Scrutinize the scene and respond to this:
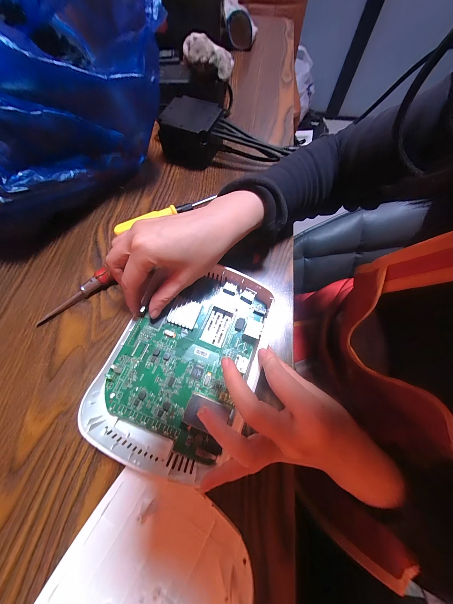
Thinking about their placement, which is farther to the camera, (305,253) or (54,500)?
(305,253)

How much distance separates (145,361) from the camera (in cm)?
20.5

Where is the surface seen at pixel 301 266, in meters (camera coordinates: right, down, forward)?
(0.182, -0.085, 0.524)

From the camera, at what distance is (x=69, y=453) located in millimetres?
191

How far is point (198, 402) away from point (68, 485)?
13.1 cm

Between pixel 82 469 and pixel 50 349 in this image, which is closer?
pixel 82 469

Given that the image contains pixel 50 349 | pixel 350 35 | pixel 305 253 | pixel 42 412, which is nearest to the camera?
pixel 42 412

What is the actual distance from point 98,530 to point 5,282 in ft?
0.892

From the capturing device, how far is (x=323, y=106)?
1247mm

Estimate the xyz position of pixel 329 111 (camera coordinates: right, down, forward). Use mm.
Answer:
(625, -1154, 1301)

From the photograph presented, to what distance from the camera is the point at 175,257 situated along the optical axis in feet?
0.577

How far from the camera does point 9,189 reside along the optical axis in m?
0.213

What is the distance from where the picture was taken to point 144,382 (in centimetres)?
19.9

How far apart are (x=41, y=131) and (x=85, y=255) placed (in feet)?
0.420

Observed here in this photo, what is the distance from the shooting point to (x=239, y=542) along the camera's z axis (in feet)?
0.544

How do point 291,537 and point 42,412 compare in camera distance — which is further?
point 42,412

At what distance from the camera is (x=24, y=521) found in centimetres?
17.4

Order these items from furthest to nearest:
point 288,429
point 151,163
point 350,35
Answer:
point 350,35
point 151,163
point 288,429

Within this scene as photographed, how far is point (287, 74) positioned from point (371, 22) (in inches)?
47.93

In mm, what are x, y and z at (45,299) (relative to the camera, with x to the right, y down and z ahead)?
(-208, -3, 248)

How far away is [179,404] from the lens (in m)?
0.195

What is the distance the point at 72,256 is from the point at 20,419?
0.179 metres

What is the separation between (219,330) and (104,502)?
171mm
